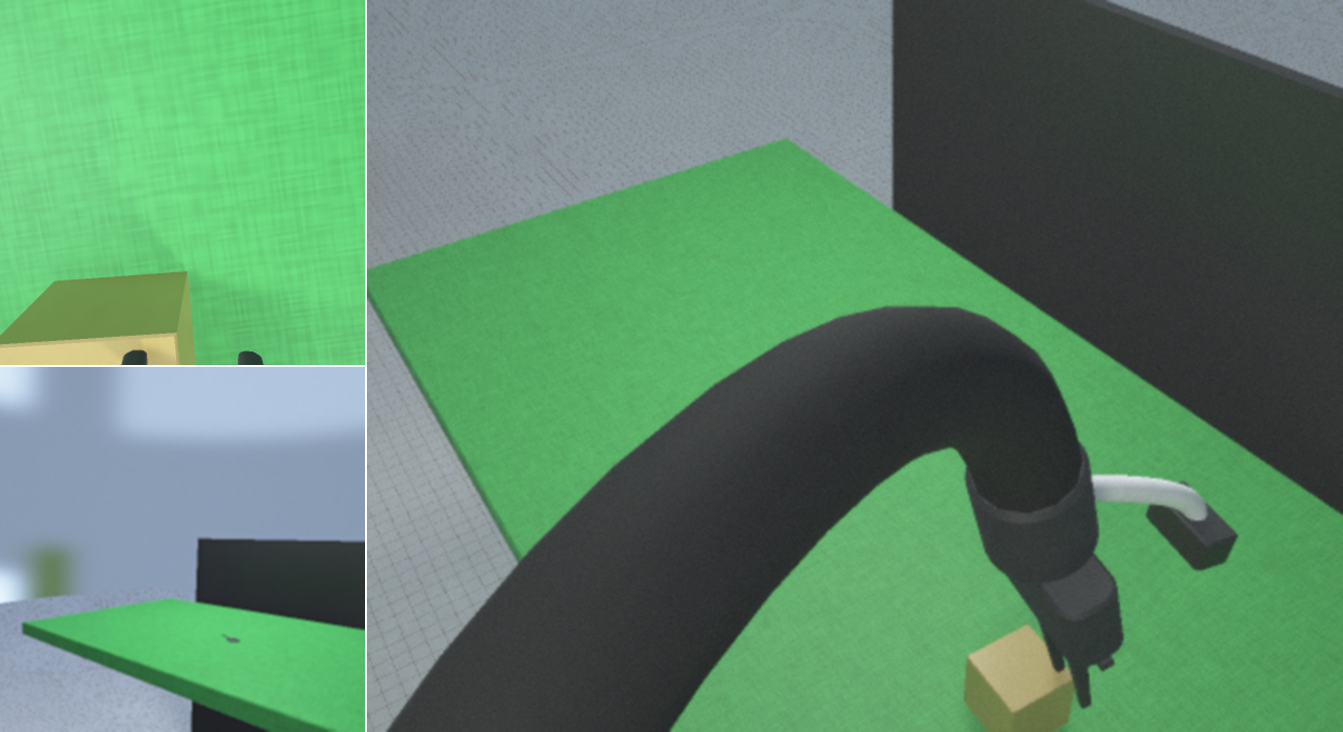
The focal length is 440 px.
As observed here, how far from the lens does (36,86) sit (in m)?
0.161

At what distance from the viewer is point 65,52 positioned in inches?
6.23

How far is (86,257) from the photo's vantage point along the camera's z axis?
16.8cm

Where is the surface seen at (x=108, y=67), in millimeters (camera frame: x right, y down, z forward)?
(-26, -41, 158)

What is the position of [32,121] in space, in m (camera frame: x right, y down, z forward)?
(-0.054, -0.022, 0.162)

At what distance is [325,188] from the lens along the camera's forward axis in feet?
0.519

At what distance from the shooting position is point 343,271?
0.162m

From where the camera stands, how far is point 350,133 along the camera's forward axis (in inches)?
6.11

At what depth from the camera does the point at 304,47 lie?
6.00 inches

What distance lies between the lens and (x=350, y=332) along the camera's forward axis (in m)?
0.165

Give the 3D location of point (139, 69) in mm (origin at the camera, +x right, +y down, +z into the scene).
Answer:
(-15, -40, 157)

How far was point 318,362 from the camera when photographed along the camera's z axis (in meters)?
0.167
